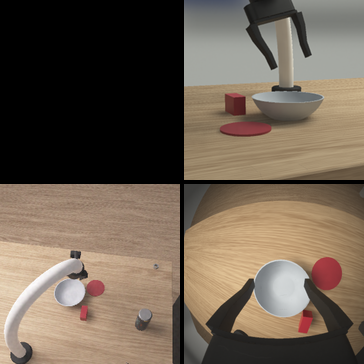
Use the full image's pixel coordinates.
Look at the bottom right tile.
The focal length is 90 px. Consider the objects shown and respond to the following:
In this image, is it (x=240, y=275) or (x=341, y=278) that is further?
(x=240, y=275)

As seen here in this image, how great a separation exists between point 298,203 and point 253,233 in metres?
0.178

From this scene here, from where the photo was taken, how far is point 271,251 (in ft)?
0.816

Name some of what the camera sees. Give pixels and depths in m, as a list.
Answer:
- block (305, 321): 0.196 m
- bowl (281, 288): 0.245 m
- coaster (326, 273): 0.203 m

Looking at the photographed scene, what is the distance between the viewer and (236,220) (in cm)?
28.2

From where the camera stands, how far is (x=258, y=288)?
23.8cm

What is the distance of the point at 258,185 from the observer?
1.077 meters

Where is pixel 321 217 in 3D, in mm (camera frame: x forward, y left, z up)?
(194, -137, 167)

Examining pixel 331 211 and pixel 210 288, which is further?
pixel 210 288

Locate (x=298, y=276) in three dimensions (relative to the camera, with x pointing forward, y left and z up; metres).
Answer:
(0.218, -0.063, -0.008)

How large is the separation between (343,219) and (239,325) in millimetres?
569

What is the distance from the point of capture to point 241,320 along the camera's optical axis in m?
0.314

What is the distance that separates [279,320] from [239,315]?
0.554ft

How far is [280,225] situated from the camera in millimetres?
234

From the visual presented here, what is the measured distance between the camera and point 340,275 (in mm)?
191

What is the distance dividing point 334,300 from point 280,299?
163 millimetres

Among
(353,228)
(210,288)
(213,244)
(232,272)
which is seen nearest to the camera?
(353,228)

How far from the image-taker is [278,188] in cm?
98.0
